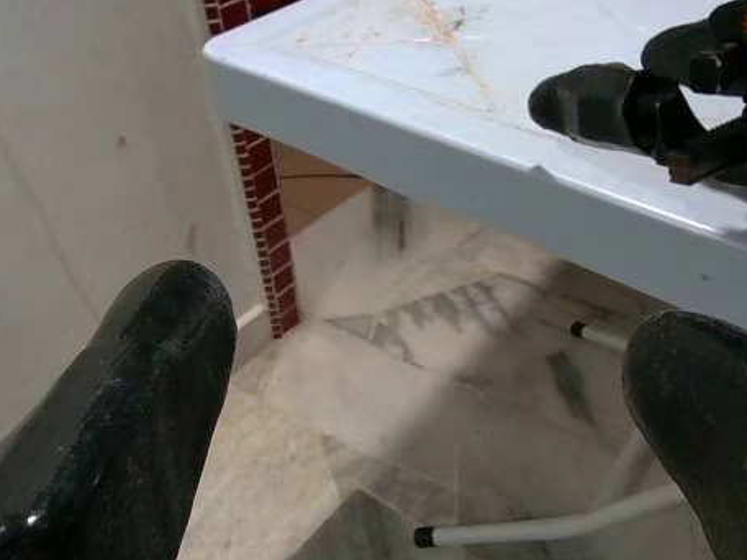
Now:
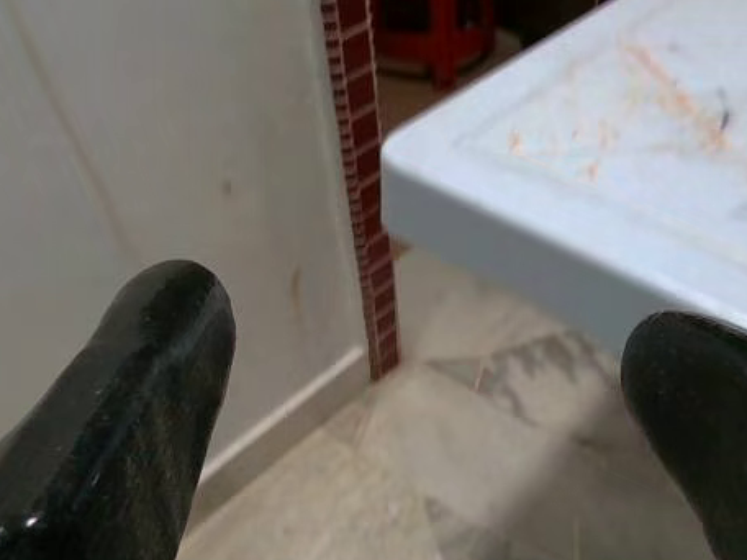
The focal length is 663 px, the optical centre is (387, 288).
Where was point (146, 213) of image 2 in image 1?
[44, 163]
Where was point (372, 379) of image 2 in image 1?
[274, 335]
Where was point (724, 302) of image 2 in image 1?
[411, 117]
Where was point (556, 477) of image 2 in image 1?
[439, 409]
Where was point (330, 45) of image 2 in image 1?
[209, 13]
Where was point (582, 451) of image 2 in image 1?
[463, 387]
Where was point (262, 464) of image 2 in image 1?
hidden
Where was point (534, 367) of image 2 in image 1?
[423, 320]
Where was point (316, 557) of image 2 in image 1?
[221, 490]
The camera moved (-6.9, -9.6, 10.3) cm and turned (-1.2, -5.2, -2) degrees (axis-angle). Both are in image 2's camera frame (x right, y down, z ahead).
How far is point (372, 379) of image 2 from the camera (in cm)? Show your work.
Same point in image 1: (274, 335)
Lens distortion: small
Corrected for the turn = (274, 335) rotated by (1.2, 5.2, 2) degrees = (334, 318)
Shift in y = 318 − 379 = -61 px
Pixels from centre = 318 − 288 = 30 px
Depth = (focal length × move down − pixels from centre × move ahead) ÷ shift = (663 × (-9.6) − 30 × 10.3) ÷ (-61) = (-6364.8 − 309) ÷ (-61) = -6673.8 ÷ (-61) = 109.4 cm
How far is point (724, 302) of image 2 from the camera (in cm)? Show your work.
Same point in image 1: (411, 117)
Lens distortion: small
Corrected for the turn = (411, 117) rotated by (1.2, 5.2, 2) degrees = (478, 103)
Shift in x = 478 − 724 = -246 px
Pixels from centre = 478 − 387 = 91 px
Depth = (focal length × move right − pixels from centre × move ahead) ÷ shift = (663 × (-6.9) − 91 × 10.3) ÷ (-246) = (-4574.7 − 937.3) ÷ (-246) = -5512 ÷ (-246) = 22.4 cm
